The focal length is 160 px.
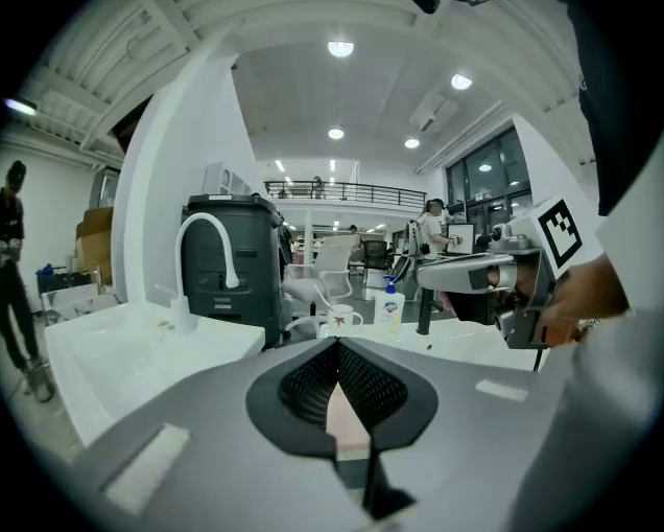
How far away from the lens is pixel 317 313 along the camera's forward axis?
140.8 centimetres

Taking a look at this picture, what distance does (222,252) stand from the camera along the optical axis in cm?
75.5

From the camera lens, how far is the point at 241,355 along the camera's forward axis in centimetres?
30.1

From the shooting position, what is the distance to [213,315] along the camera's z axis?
29.78 inches

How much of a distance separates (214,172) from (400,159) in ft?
21.84

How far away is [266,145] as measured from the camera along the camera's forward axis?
5.03 meters

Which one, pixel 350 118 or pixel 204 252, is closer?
pixel 204 252

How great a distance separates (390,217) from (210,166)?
18.825 ft

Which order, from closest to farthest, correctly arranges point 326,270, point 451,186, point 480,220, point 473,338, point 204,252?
point 473,338
point 204,252
point 326,270
point 480,220
point 451,186

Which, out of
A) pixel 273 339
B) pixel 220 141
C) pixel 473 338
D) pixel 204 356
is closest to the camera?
pixel 204 356

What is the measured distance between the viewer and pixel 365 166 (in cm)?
569.1

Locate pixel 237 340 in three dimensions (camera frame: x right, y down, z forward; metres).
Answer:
(-0.248, 0.195, 0.358)

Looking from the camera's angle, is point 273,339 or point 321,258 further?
point 321,258

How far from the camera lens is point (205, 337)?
348mm

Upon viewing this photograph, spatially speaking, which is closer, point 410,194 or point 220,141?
point 220,141

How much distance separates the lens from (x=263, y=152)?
17.354 ft

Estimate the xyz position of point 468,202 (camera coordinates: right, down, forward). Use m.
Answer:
(4.509, -2.108, 4.003)

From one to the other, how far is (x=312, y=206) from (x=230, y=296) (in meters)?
5.39

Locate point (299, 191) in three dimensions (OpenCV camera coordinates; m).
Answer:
(-1.344, -3.009, 5.971)

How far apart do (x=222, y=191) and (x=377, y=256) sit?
286.3 centimetres

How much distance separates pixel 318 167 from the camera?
586.4 cm

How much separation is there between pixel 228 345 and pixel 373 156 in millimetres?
7159

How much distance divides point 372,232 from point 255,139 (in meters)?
5.85
